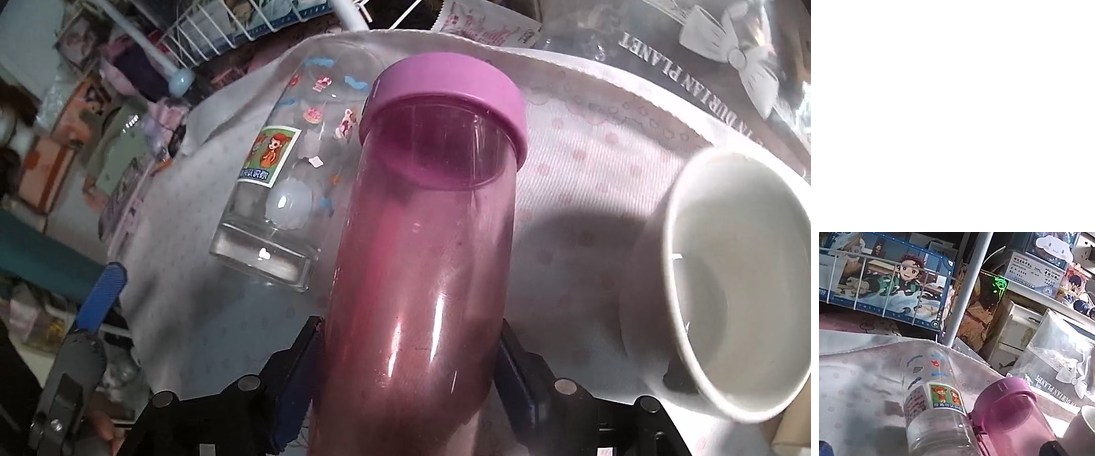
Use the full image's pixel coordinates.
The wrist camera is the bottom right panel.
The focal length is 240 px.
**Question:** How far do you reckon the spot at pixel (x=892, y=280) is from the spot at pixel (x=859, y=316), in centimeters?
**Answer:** 7.7 cm.

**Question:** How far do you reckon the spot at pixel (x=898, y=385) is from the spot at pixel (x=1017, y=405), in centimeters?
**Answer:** 14.7 cm.

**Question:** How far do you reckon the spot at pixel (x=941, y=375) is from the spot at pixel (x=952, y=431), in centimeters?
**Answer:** 6.9 cm.

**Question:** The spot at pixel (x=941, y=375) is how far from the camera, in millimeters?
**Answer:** 238 mm.

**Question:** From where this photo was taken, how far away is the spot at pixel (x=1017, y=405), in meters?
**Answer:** 0.244 m.

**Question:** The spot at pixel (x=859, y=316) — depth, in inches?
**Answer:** 12.9 in.

